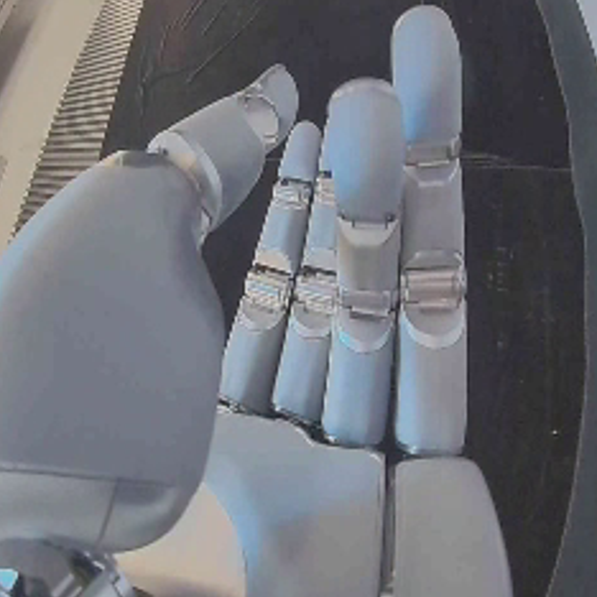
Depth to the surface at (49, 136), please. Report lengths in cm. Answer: 105.9 cm
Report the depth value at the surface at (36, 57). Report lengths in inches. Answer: 52.0 in
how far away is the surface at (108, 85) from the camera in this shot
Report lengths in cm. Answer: 101.2 cm
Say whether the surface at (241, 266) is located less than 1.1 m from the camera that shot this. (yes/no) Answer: Yes
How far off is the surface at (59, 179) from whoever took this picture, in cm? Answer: 97.8 cm
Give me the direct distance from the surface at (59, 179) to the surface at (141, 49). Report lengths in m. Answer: 0.491 m
